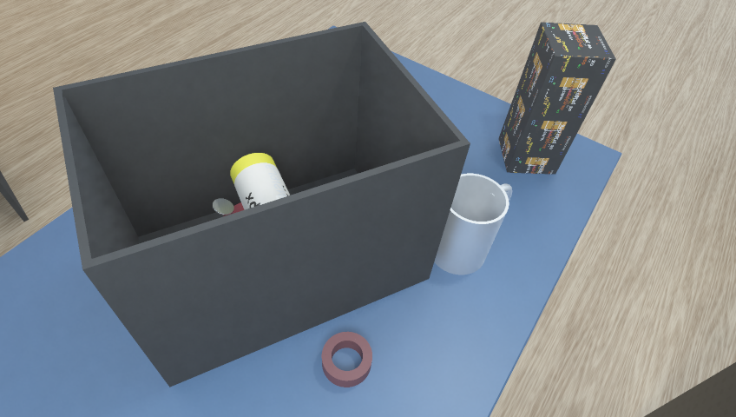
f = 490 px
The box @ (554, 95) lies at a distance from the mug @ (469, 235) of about 21.2 centimeters.
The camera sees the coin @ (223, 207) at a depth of 53.5 centimeters.
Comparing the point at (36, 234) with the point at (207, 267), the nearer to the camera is the point at (207, 267).
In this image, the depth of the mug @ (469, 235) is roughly 52.6 centimeters.
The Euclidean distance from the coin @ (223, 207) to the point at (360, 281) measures 17.1 centimeters.
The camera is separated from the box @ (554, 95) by 59.3 centimeters.
